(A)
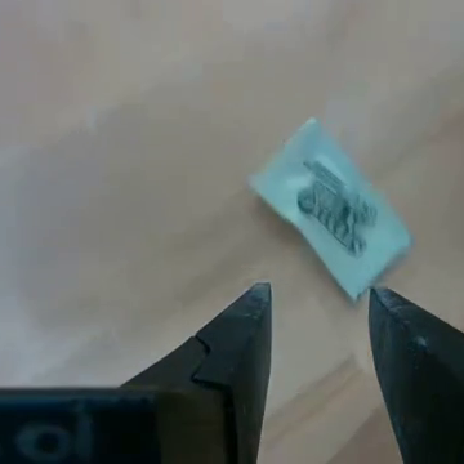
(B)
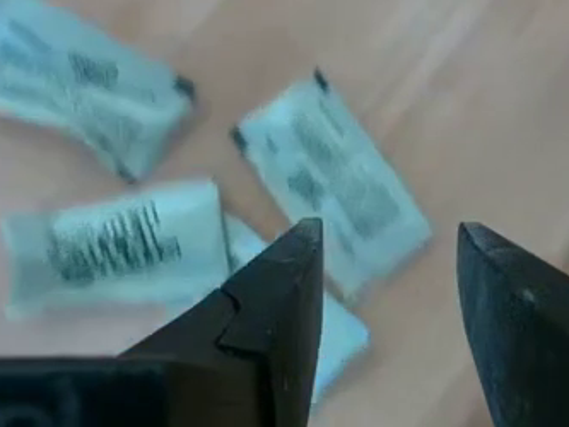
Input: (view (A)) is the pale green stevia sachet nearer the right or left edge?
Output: Right.
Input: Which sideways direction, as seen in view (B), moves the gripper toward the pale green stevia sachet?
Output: Left.
